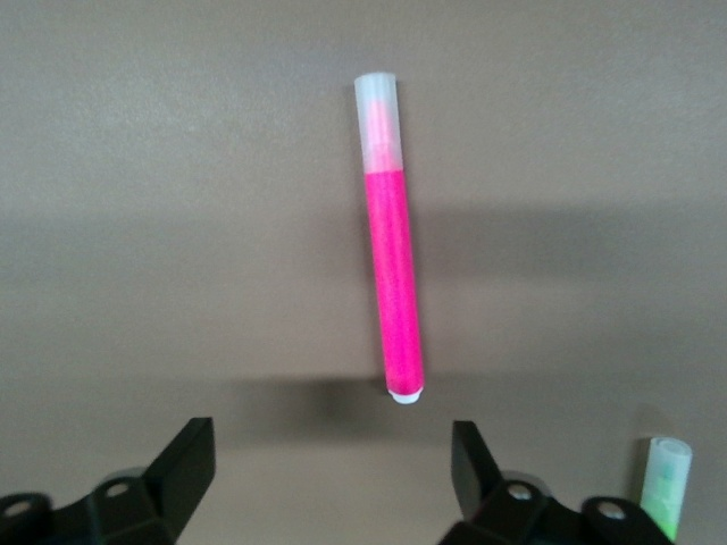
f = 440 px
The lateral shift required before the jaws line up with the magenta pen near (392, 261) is 2.1 centimeters to the right.
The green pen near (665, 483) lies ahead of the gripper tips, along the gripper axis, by 2.8 centimeters.
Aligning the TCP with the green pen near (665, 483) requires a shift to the right.
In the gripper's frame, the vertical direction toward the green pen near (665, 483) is down.
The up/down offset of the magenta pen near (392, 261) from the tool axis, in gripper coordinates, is 6.3 centimeters up.
